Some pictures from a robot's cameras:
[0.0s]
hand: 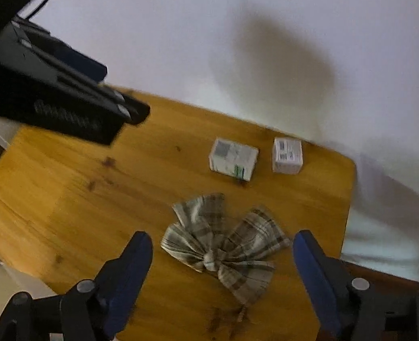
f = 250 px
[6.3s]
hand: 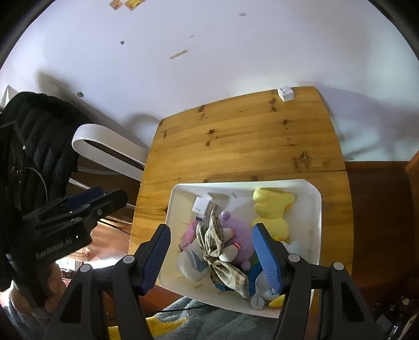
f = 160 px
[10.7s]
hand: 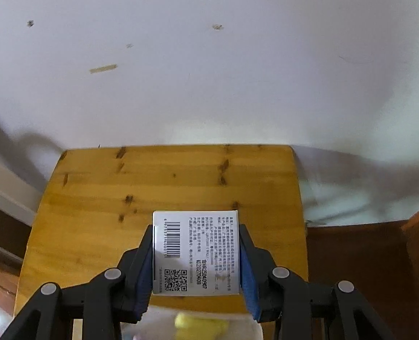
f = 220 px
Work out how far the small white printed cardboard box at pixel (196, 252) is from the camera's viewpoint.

99mm

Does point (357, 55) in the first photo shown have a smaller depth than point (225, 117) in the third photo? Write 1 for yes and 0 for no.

1

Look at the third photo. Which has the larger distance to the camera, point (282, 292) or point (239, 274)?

Point (239, 274)

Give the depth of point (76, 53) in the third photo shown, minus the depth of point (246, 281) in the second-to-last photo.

156mm

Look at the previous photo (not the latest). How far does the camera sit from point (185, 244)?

310mm

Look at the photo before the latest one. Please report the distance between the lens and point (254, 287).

210mm

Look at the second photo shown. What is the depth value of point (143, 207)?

519mm

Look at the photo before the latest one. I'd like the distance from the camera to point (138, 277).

65mm

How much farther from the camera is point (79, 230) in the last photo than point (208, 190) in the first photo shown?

86mm

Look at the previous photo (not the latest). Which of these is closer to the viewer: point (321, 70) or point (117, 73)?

Point (321, 70)

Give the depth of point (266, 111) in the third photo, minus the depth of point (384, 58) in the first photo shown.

244mm

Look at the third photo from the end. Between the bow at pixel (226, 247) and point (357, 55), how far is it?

286mm

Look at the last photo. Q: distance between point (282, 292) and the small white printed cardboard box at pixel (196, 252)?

44mm

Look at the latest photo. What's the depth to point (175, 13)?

295mm

